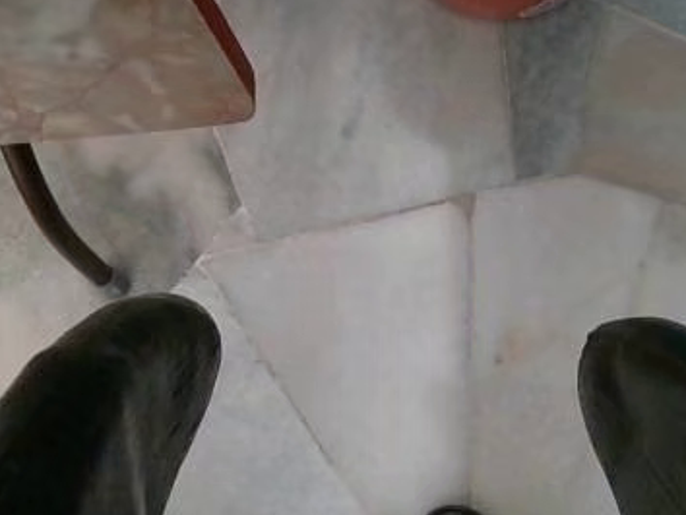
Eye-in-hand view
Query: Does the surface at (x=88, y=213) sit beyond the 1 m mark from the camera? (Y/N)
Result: N
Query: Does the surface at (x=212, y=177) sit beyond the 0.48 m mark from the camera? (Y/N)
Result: Y
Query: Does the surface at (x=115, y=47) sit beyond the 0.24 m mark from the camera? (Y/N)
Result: Y
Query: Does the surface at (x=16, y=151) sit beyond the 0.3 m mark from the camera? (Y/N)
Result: Y
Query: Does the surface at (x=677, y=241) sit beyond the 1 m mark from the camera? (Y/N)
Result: N
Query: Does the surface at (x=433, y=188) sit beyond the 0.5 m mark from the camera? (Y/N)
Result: Y
